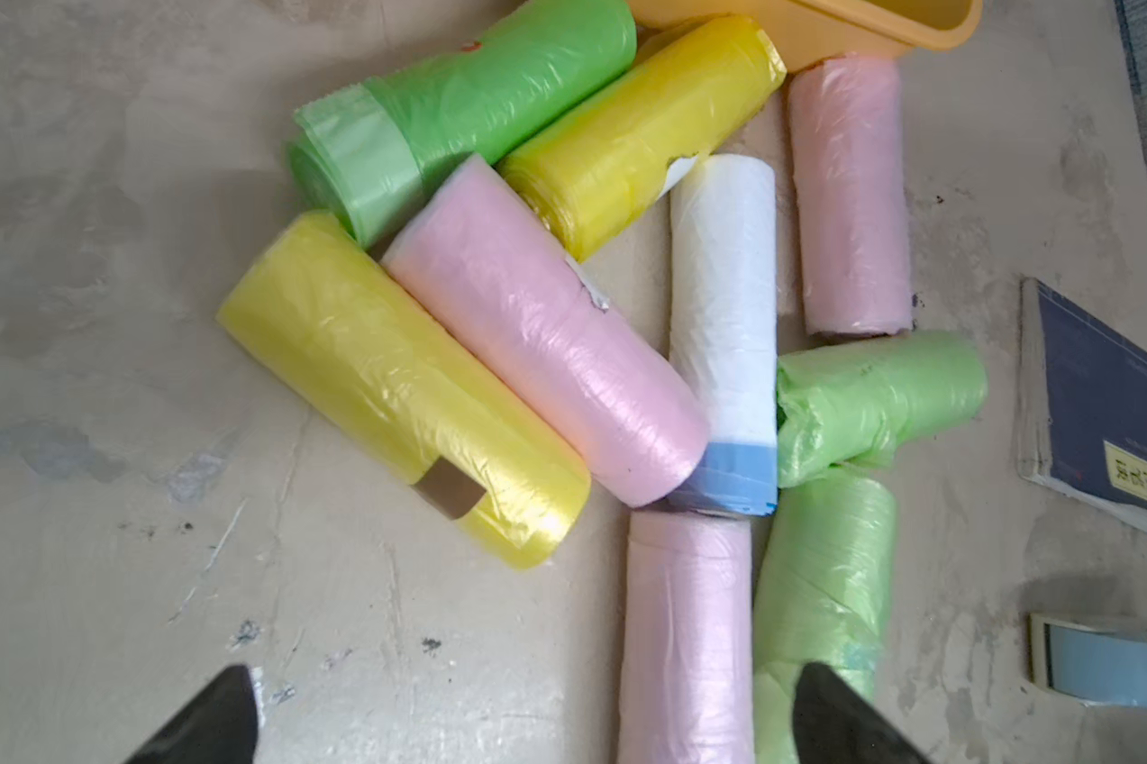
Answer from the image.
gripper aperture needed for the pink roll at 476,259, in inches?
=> About 1.7 in across.
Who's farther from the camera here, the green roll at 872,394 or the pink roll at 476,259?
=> The green roll is deeper.
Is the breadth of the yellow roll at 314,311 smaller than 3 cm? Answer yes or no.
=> No.
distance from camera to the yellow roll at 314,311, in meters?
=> Maybe 0.179 m.
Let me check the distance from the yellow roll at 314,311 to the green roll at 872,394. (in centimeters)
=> My estimate is 23.5 cm.
